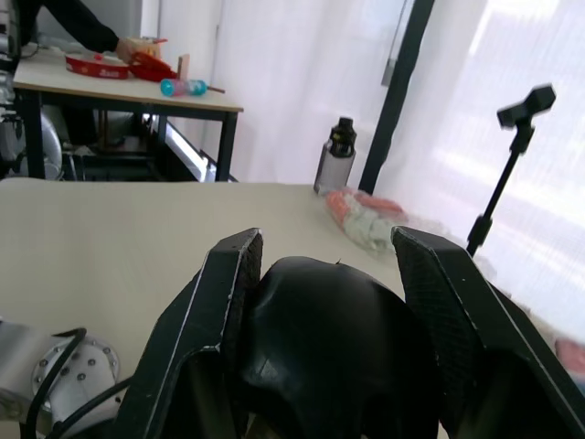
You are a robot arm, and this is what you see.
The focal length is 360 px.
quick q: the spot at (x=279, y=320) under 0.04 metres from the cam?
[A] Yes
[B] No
[B]
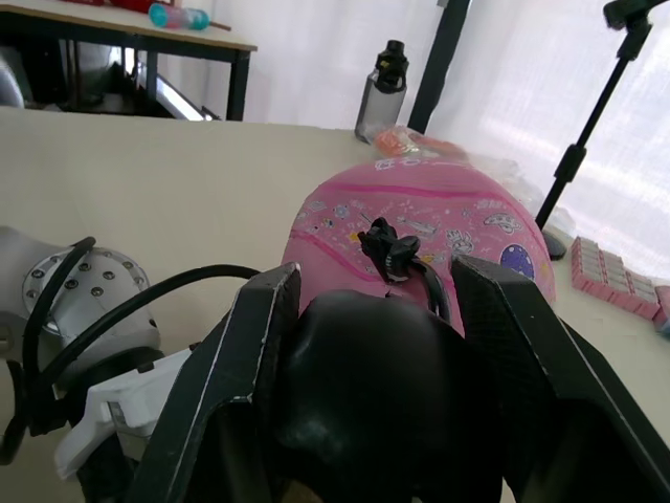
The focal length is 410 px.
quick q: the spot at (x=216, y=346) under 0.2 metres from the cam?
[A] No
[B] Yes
[B]
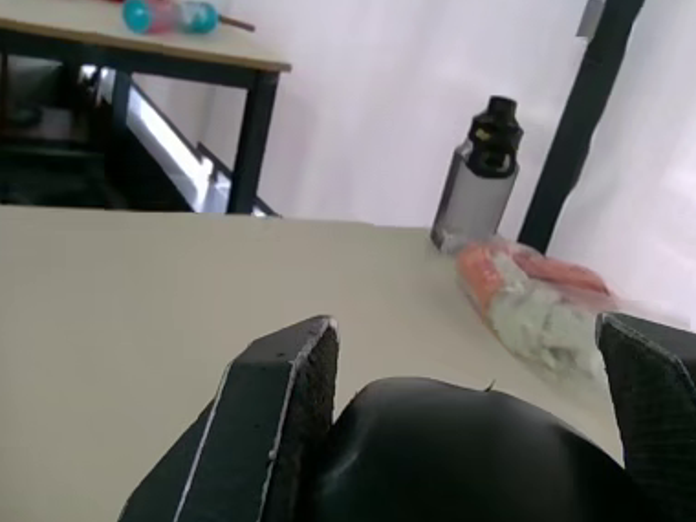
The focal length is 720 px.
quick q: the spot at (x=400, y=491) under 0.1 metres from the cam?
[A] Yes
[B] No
[A]
